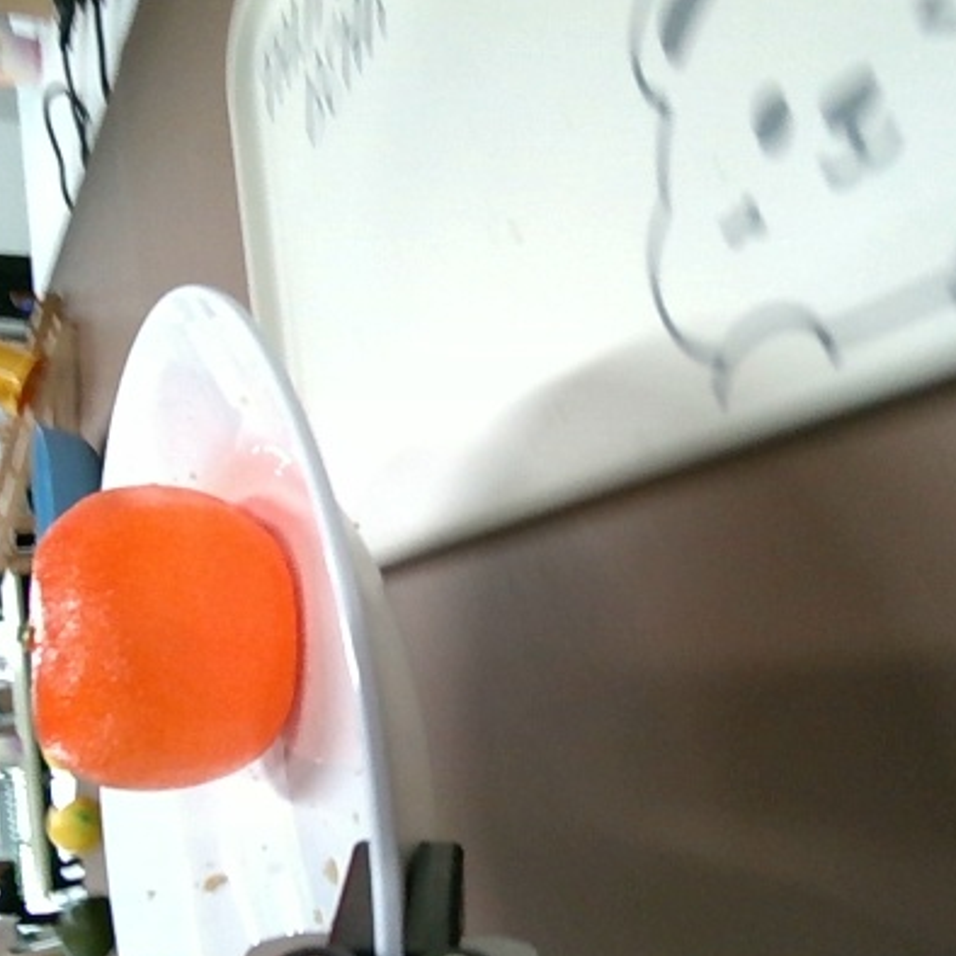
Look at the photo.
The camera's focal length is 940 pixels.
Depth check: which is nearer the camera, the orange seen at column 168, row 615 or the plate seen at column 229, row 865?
The orange
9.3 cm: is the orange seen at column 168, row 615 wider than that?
No
